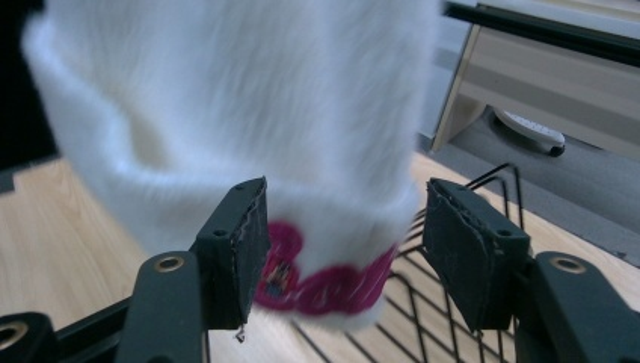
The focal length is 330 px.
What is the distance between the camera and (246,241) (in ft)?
0.263

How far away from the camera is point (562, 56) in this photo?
1140mm

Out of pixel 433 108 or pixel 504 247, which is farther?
pixel 433 108

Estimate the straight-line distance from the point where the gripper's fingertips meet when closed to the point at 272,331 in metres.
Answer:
0.257

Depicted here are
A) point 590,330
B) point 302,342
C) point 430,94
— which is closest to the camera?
point 590,330

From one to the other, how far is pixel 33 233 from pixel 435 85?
1.486 m

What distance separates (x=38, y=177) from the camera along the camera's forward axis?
1.534 ft

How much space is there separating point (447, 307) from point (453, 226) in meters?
0.309

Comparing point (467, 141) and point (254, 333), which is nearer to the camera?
point (254, 333)

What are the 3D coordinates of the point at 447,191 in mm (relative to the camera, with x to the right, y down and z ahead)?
(39, 3, 99)

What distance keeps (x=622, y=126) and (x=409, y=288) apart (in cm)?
121.7

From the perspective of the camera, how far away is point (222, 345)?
0.309m

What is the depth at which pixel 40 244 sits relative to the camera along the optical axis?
0.381 m

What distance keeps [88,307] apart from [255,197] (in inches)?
13.49

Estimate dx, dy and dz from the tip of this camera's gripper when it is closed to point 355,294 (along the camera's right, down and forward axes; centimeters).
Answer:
(0.7, 4.0, 2.8)

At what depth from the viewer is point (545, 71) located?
1.193 m

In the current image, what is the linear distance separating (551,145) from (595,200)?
384 mm

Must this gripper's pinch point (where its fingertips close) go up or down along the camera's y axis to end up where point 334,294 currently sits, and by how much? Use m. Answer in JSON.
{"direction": "down", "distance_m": 0.040}

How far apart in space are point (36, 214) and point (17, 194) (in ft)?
0.190

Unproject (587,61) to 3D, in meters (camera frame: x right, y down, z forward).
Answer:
(0.910, -0.408, 1.098)

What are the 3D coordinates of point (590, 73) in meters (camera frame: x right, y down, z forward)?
(0.925, -0.369, 1.103)

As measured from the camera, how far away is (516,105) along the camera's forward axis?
1306mm

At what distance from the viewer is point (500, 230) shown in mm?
74

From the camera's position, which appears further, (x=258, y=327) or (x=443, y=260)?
(x=258, y=327)

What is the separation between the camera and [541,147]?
1723 millimetres

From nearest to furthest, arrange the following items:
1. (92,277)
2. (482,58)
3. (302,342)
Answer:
(302,342) → (92,277) → (482,58)

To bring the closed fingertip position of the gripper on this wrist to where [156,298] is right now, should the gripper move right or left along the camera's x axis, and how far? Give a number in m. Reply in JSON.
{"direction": "left", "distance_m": 0.037}
